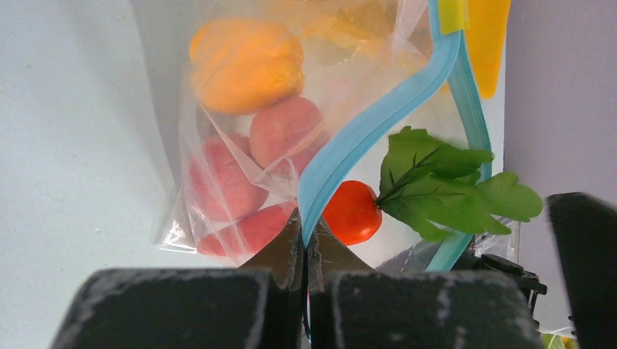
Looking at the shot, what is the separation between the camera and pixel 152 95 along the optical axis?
25.6 centimetres

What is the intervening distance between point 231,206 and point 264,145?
6.1 centimetres

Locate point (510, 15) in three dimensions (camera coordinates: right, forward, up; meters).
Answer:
(0.398, 0.618, 0.318)

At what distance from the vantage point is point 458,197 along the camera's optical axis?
15.6cm

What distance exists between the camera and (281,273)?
0.07 meters

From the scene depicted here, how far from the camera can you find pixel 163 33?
0.25 m

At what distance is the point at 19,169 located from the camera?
0.705 ft

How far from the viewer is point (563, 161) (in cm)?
61.6

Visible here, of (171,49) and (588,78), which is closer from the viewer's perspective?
(171,49)

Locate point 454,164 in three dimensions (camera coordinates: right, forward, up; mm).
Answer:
(73, 159, 5)

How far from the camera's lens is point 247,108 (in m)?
0.24

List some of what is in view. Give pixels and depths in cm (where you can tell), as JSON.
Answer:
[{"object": "zip-top bag", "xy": [218, 139], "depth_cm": 26.0}, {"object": "zipper", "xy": [379, 124], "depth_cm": 11.1}, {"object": "carrot", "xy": [351, 212]}]

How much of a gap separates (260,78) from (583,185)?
68.1cm

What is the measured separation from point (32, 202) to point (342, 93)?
28.5 centimetres

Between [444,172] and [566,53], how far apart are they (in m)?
0.61

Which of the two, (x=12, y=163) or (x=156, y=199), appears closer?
(x=12, y=163)

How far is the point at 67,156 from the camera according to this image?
0.23 m

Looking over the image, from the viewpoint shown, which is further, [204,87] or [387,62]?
[387,62]
